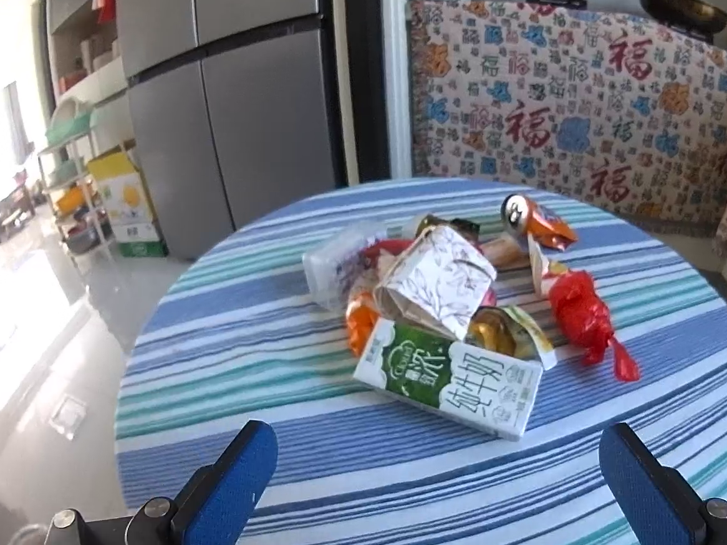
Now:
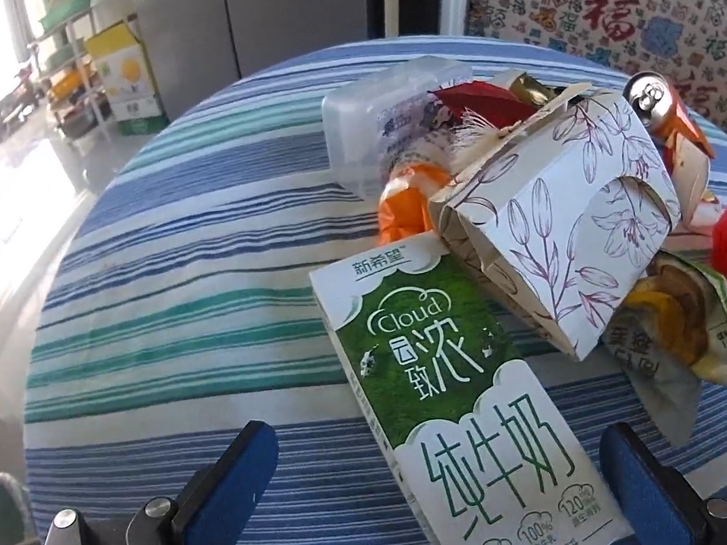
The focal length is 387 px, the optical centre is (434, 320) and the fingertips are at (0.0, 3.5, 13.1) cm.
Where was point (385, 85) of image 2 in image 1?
[335, 243]
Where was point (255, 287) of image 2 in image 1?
[277, 359]
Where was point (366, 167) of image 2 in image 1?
[329, 292]
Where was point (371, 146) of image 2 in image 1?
[331, 280]
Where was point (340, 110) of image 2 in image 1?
[311, 261]
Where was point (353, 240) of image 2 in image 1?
[328, 332]
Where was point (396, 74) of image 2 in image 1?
[341, 236]
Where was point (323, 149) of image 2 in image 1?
[305, 282]
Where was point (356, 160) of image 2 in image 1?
[324, 288]
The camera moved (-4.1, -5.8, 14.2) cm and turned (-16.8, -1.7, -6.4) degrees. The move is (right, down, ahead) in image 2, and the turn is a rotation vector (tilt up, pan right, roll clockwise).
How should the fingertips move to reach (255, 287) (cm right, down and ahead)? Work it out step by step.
Same point in image 1: (277, 359)
Lens distortion: too large to triangulate
Estimated depth ≈ 18.4 cm
Right of the camera ≈ -9.2 cm
Down from the camera ≈ -1.7 cm
Offset = (right, down, depth) − fingertips = (-9.2, -1.7, 18.4) − (0.0, 3.5, 13.1) = (-9.2, -5.2, 5.3) cm
Between the fingers? no
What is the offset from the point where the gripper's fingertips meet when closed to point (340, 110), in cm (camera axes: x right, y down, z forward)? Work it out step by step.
Same point in image 1: (311, 261)
Lens distortion: too large to triangulate
Estimated depth ≈ 17.7 cm
Right of the camera ≈ -4.9 cm
Down from the camera ≈ -11.0 cm
Offset = (right, down, depth) − fingertips = (-4.9, -11.0, 17.7) − (0.0, 3.5, 13.1) = (-4.9, -14.5, 4.6) cm
Between the fingers? no
